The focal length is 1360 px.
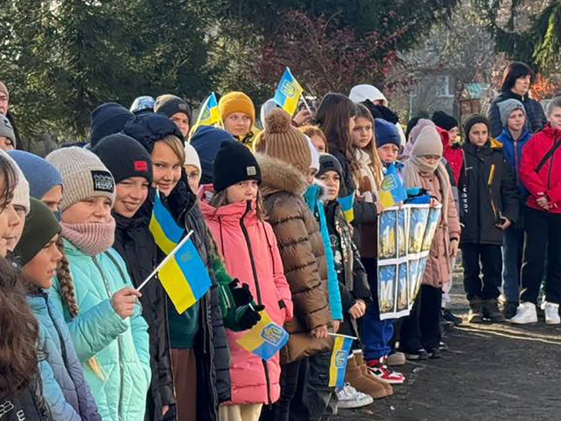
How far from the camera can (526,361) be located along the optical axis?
35.4 ft

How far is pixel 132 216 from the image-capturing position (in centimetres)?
524

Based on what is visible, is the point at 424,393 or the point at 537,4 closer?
the point at 424,393

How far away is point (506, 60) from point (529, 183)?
84.6 feet

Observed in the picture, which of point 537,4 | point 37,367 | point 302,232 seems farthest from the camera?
point 537,4

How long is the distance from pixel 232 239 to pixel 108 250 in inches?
56.4

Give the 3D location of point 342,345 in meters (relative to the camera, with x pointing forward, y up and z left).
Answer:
(7.48, -0.75, -0.34)

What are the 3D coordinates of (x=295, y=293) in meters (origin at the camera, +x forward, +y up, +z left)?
(6.93, -0.43, -0.08)

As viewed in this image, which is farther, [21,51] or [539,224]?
[21,51]

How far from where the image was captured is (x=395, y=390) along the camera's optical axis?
9.72 meters

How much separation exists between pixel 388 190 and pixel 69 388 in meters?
5.85

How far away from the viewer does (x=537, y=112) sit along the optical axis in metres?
14.0

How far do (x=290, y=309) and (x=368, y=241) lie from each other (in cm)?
319

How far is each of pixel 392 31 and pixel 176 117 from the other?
21680 mm

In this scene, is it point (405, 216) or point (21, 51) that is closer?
point (405, 216)

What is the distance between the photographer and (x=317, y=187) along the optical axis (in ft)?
25.3

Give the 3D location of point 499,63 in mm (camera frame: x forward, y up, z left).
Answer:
(54768, 5921, -8825)

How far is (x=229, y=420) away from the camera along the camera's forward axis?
624 cm

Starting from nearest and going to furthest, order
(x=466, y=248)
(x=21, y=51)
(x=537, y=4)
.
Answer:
(x=466, y=248), (x=21, y=51), (x=537, y=4)

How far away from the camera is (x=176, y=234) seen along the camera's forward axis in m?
5.50

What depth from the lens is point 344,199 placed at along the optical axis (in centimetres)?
869

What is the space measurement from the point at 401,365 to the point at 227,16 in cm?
1982

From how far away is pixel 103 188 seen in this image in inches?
186
